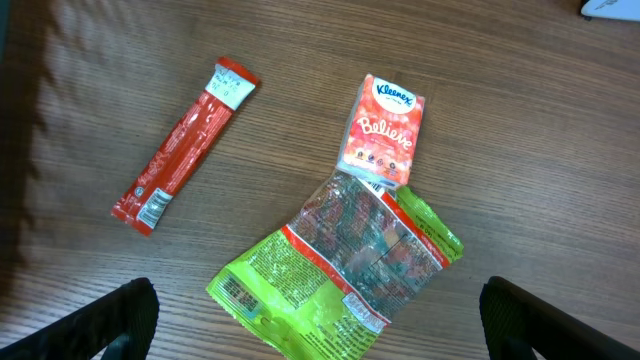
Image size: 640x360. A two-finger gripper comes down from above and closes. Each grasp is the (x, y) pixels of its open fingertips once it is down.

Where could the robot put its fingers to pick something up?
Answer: [[157, 127], [215, 167]]

